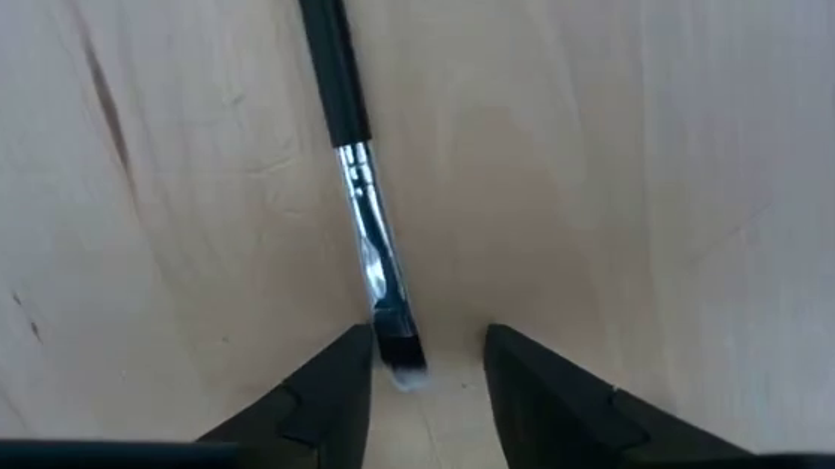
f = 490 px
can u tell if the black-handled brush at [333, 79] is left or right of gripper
left
